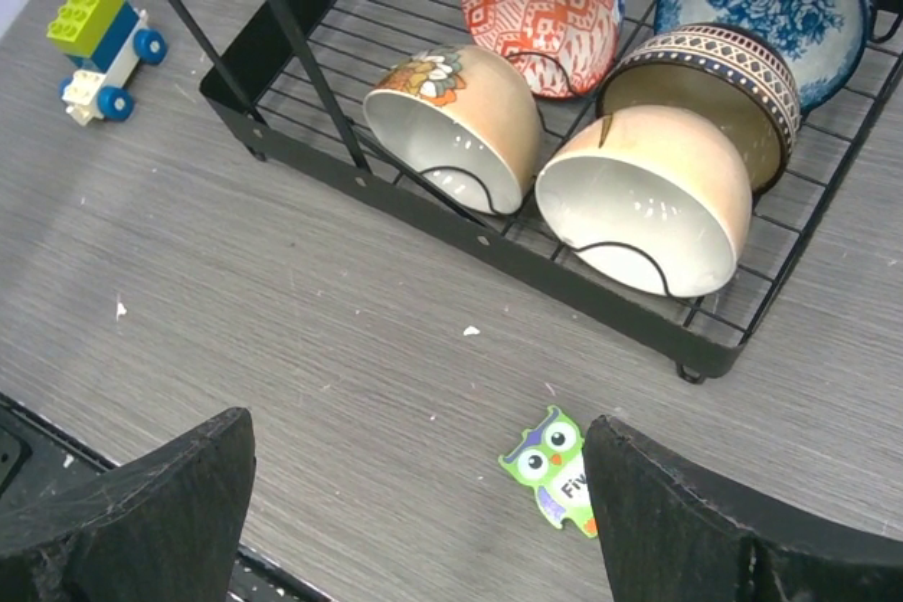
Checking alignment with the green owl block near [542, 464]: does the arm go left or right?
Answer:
Right, that's it.
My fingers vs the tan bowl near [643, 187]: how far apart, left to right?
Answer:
For the tan bowl near [643, 187]: 4.9 inches right.
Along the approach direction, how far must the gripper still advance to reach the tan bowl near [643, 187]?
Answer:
8.4 inches more.
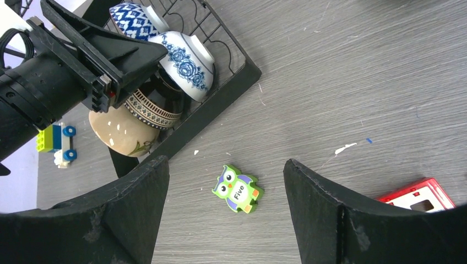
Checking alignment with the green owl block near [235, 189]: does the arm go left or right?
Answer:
Right, that's it.
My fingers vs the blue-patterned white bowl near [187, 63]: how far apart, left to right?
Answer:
For the blue-patterned white bowl near [187, 63]: 2.1 inches left.
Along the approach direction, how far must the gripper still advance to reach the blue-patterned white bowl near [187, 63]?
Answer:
7.5 inches more.
